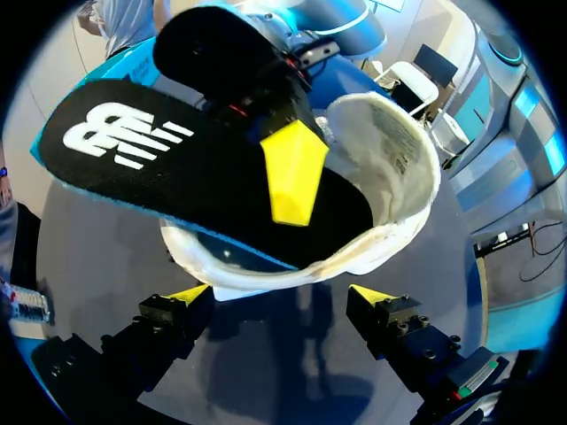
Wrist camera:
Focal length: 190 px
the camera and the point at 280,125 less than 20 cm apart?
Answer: yes
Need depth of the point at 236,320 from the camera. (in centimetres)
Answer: about 16.4 cm
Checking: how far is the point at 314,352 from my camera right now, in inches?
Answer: about 6.2 in
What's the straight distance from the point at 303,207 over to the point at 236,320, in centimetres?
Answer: about 15.1 cm
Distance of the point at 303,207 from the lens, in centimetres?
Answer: about 7.4 cm
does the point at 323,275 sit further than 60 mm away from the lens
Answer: yes
